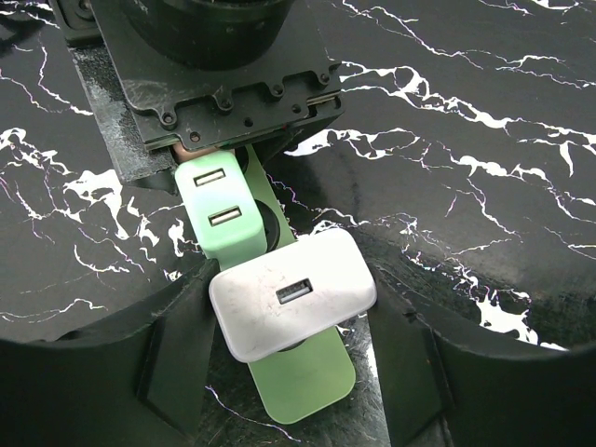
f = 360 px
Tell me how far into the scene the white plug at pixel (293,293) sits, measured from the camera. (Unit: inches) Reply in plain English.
Looking through the camera, the white plug at pixel (293,293) is about 5.0 inches away.
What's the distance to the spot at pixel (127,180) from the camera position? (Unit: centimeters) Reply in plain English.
In this image, the depth of the spot at pixel (127,180) is roughly 13.5 centimeters.
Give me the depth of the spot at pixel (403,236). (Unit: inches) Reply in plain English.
The spot at pixel (403,236) sits 8.5 inches from the camera.
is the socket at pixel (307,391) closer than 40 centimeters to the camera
yes
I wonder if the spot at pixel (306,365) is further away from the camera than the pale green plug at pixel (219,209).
yes
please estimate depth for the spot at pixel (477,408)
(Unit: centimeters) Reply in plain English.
Relative to the camera, the spot at pixel (477,408) sits at a depth of 6.0 centimeters.
